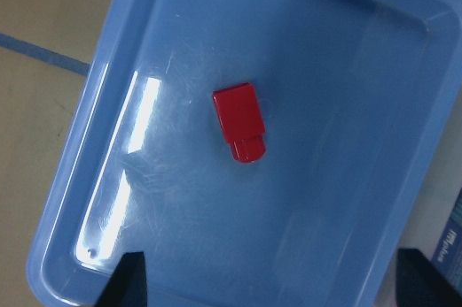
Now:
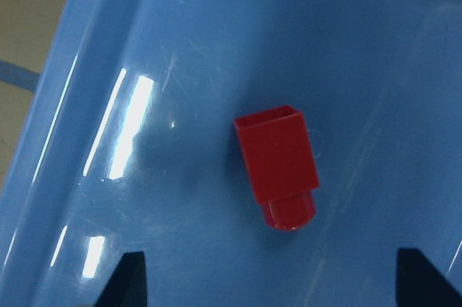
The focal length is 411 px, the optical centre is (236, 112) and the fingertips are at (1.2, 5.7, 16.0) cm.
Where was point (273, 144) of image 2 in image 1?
[235, 105]
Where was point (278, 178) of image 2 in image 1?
[239, 126]
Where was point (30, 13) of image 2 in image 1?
[81, 25]
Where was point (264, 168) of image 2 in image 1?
[229, 120]
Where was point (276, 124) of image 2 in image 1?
[236, 92]
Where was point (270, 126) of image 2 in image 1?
[233, 93]
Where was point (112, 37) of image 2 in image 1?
[132, 41]
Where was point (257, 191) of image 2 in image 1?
[226, 135]
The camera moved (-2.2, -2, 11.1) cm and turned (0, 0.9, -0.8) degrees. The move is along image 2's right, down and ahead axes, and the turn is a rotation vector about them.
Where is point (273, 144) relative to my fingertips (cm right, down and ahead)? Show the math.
Same point in image 1: (235, 105)
Lens distortion: small
Without the rotation = (235, 105) rotated by (0, -0.9, 0.8) degrees = (229, 105)
Parallax in x = 229 - 273 = -44 px
Pixels from centre = 229 - 236 = -7 px
Depth = (focal length · move right - pixels from centre · move ahead) / parallax = (411 · (-2.2) - (-7) · 11.1) / (-44) = (-904.2 - (-77.7)) / (-44) = -826.5 / (-44) = 18.8 cm
Right of the camera = (x - centre x) · depth / focal length = (273 - 236) · 18.8 / 411 = 1.7 cm
Down from the camera = (y - centre y) · depth / focal length = (144 - 112) · 18.8 / 411 = 1.5 cm
Offset = (right, down, depth) - fingertips = (1.7, 1.5, 18.8) - (1.2, 5.7, 16.0) = (0.5, -4.2, 2.8) cm
Is that point where the fingertips would close? no
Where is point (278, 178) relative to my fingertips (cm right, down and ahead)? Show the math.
Same point in image 1: (239, 126)
Lens distortion: small
Without the rotation = (239, 126) rotated by (0, -0.9, 0.8) degrees = (232, 126)
Parallax in y = 126 - 178 = -52 px
Pixels from centre = 126 - 112 = 14 px
Depth = (focal length · move down - pixels from centre · move ahead) / parallax = (411 · (-2) - 14 · 11.1) / (-52) = (-822 - 155.4) / (-52) = -977.4 / (-52) = 18.8 cm
Right of the camera = (x - centre x) · depth / focal length = (278 - 236) · 18.8 / 411 = 1.9 cm
Down from the camera = (y - centre y) · depth / focal length = (178 - 112) · 18.8 / 411 = 3.0 cm
Offset = (right, down, depth) - fingertips = (1.9, 3.0, 18.8) - (1.2, 5.7, 16.0) = (0.7, -2.7, 2.8) cm
Is that point where the fingertips would close? no
